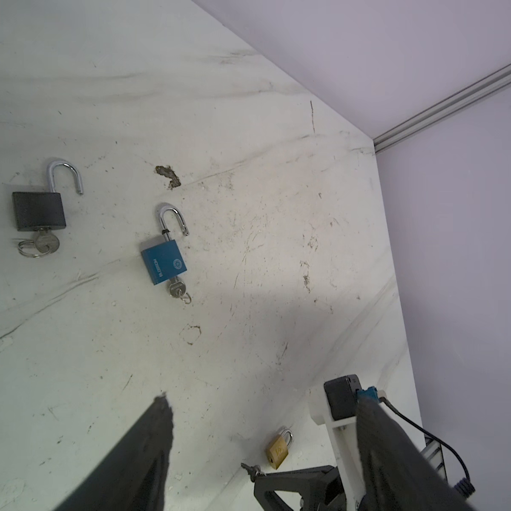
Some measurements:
Which would a lidar pulse from the camera bounce back from later: the small brass padlock at x=277, y=449 or the black padlock at x=38, y=206? the small brass padlock
Seen from the camera, to align the gripper with the black padlock at x=38, y=206, should I move the black padlock at x=38, y=206 left or right? right
In the camera image, the blue padlock at x=163, y=261 is absent from which side of the black padlock at x=38, y=206: right or left? left
To set a cup down as far from the blue padlock at x=163, y=261 as possible, which side of the image should it go on, right or left? right
Suppose someone insists the black padlock at x=38, y=206 is not farther from the camera than the small brass padlock at x=277, y=449. Are they wrong or right? right
